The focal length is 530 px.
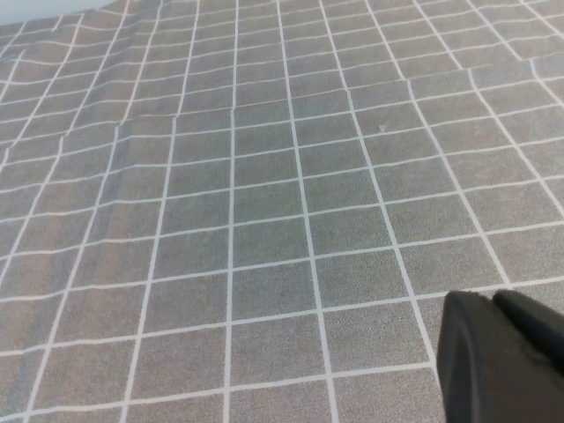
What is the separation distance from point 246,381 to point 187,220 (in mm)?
125

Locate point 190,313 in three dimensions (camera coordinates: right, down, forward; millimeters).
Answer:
(-47, 48, 284)

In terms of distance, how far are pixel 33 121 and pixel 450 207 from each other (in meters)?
0.352

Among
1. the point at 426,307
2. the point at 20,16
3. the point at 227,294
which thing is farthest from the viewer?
the point at 20,16

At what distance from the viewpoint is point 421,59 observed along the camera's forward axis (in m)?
0.467

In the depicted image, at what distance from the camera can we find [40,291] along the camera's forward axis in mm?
310

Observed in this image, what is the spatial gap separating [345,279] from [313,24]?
35.1 cm

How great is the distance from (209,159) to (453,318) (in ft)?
1.000

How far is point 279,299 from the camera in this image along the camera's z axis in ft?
0.934

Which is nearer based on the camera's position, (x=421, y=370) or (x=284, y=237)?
(x=421, y=370)

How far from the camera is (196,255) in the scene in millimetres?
317

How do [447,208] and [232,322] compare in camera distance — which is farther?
[447,208]

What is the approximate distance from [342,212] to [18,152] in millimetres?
268

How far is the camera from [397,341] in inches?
10.14

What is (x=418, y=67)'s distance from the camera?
18.05 inches

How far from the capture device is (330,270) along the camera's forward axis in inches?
11.63

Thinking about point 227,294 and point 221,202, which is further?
point 221,202

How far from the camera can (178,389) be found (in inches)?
9.90

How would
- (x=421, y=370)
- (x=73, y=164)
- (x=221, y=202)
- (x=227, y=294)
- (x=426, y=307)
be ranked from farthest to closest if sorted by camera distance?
1. (x=73, y=164)
2. (x=221, y=202)
3. (x=227, y=294)
4. (x=426, y=307)
5. (x=421, y=370)

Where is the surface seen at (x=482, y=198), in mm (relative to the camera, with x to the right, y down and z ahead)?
(123, -15, 326)

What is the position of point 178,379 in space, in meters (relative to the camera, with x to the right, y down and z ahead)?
(-0.048, 0.074, 0.255)

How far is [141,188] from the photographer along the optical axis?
37.2 centimetres

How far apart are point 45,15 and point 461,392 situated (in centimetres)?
70.0
